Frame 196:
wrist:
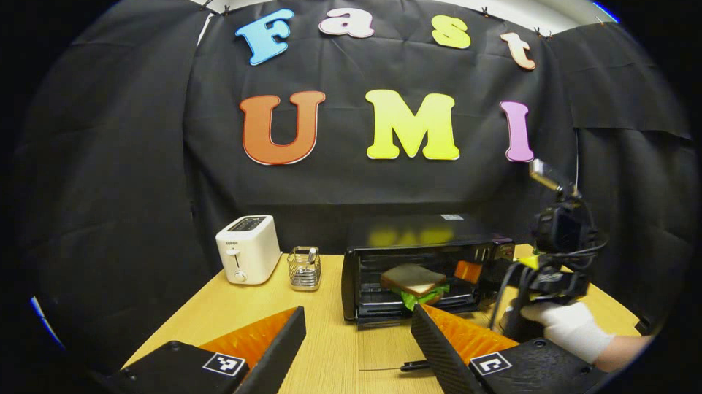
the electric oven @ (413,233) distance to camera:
16.3 in.
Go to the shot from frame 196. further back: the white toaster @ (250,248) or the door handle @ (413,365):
The white toaster.
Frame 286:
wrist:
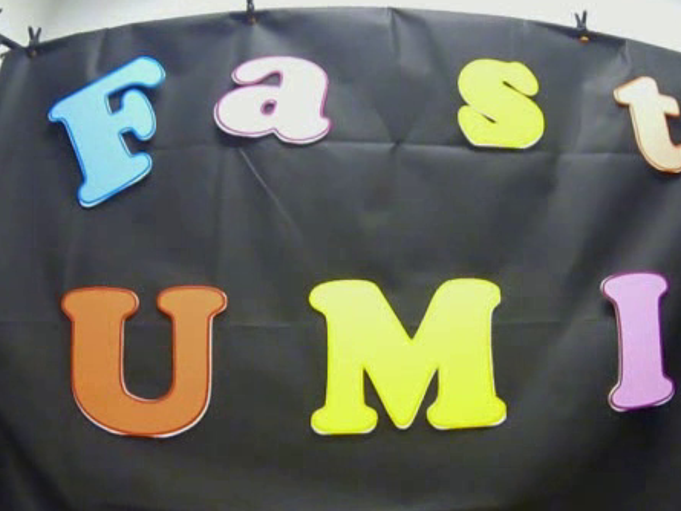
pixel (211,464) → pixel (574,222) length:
30.9 in.
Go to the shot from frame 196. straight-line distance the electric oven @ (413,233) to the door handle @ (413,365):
10.4 in.
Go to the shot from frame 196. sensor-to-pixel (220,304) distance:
16.4 in.
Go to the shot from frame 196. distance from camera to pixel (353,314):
14.8 in.
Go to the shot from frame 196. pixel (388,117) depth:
28.8 in.
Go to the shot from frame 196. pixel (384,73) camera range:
27.8 in.
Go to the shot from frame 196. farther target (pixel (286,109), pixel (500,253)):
Pixel (286,109).
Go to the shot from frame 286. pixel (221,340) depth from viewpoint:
29.5 in.
